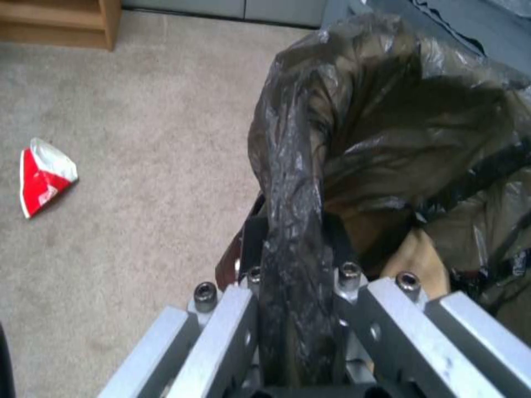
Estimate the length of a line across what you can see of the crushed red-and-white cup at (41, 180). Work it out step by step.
Real size ≈ 12.5 cm
Endpoints: (21, 154), (54, 196)
Size in pixels = √((54 − 21)² + (196 − 154)²) = 53 px
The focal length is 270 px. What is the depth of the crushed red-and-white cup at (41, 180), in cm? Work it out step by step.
Depth = focal length × real size / size in pixels = 270 × 12.5 / 53 = 63.7 cm
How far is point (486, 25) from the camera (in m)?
0.841
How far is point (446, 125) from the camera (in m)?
0.185
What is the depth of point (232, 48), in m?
1.249
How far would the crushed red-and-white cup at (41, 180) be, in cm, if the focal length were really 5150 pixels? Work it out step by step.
Depth = focal length × real size / size in pixels = 5150 × 12.5 / 53 = 1214.6 cm
